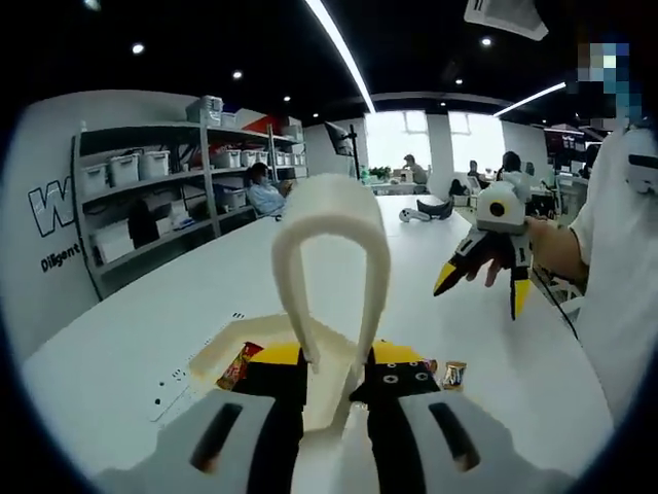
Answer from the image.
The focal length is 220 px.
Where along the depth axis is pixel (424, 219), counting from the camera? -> 34.1 inches.
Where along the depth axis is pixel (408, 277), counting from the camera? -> 17.4 inches.
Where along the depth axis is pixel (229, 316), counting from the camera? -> 14.2 inches.
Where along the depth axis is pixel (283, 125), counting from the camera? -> 170.7 inches.
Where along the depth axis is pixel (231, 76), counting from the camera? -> 85.8 inches.
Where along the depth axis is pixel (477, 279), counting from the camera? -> 15.1 inches.
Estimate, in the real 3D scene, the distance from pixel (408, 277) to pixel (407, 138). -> 220.3 inches.
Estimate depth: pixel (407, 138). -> 193.4 inches.
